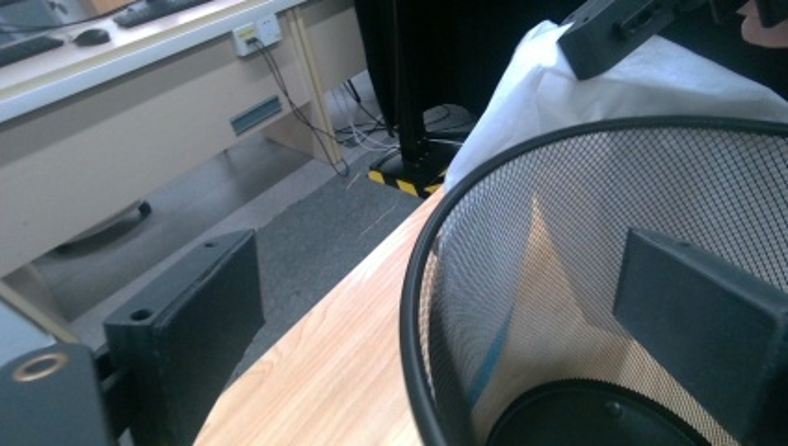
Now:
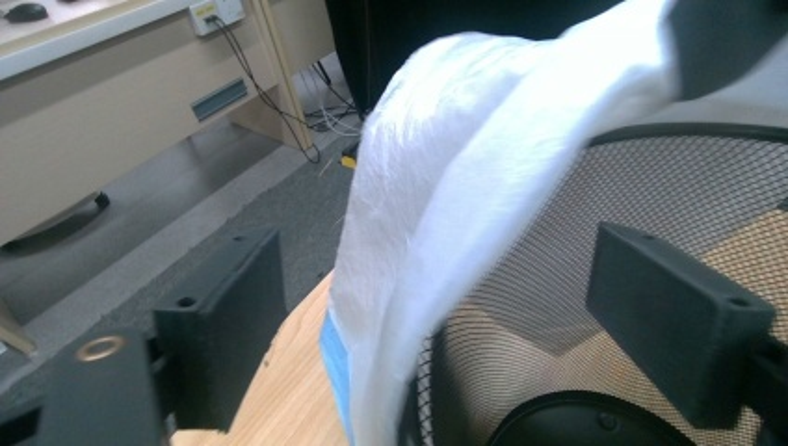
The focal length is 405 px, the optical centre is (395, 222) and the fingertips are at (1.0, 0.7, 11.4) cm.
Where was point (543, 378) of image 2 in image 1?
[554, 365]
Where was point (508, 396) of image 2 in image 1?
[516, 383]
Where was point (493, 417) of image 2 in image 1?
[499, 403]
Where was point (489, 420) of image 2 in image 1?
[495, 406]
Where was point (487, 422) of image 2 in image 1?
[493, 408]
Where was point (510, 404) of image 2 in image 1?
[517, 390]
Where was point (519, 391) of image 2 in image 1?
[528, 377]
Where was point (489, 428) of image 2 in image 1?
[495, 413]
